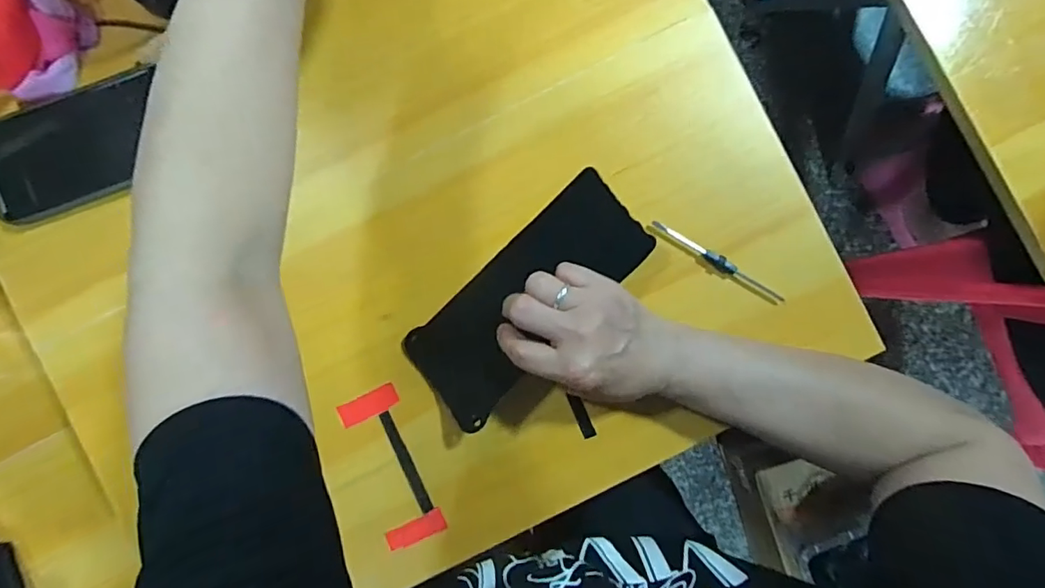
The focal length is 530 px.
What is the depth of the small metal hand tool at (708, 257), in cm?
41.0
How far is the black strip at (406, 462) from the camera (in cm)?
41.3
